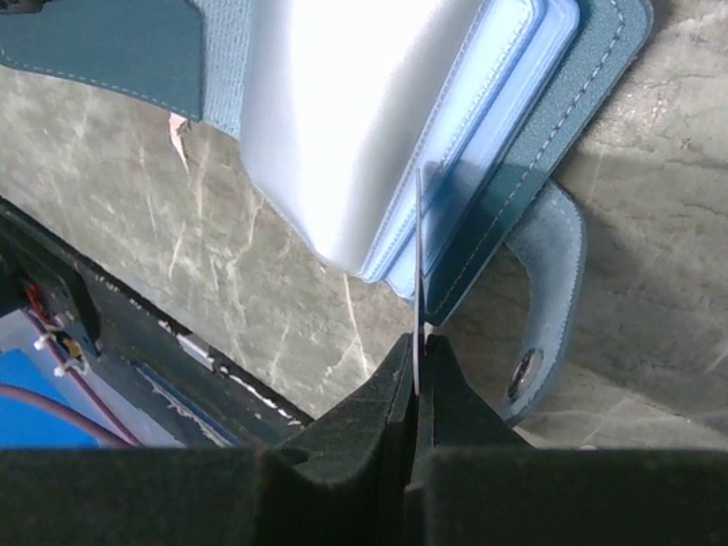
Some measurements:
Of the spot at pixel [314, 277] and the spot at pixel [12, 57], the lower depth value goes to the spot at pixel [12, 57].
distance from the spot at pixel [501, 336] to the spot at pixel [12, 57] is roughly 15.4cm
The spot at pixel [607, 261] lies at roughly 12.1cm from the camera.
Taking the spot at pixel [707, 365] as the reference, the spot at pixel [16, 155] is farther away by 24.7cm.
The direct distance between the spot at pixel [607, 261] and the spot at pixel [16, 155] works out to 35.3cm.
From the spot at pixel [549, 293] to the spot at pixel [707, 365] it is 3.7cm.
